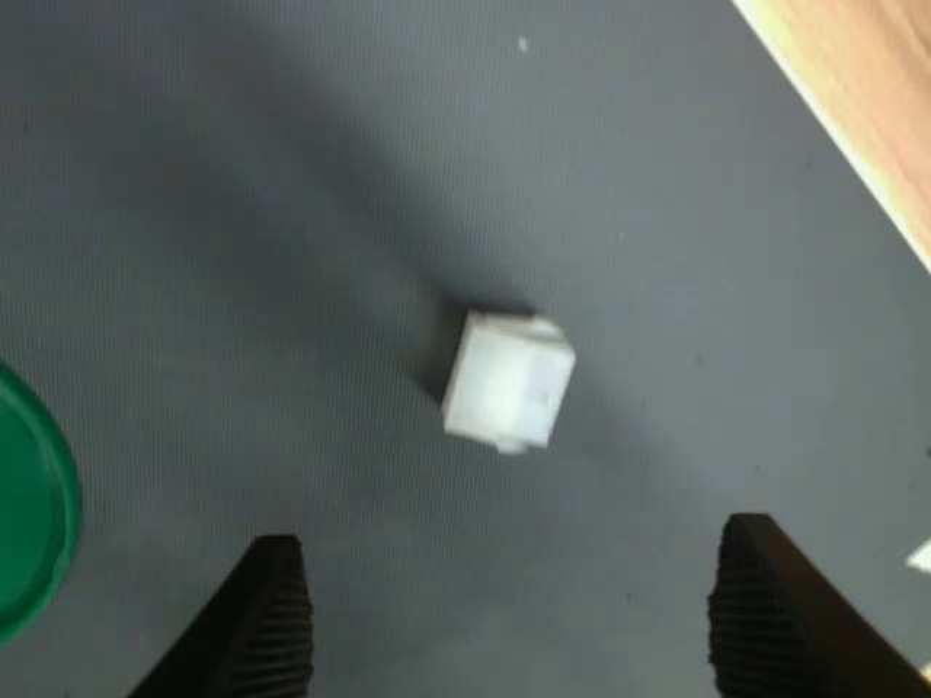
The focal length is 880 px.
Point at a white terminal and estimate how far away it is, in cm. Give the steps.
Location: (515, 359)
Endpoints: (489, 443), (527, 318)
Span in pixels = sqrt((527 - 489)^2 + (443 - 318)^2) = 131 px
True span: about 2.9 cm
Distance = focal length * true span / span in pixels = 880 * 2.9 / 131 = 19.5 cm
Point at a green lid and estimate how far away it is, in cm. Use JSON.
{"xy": [40, 495], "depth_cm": 19.9}
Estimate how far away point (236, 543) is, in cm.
21.0
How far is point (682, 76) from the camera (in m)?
0.180
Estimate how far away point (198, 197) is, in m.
0.183
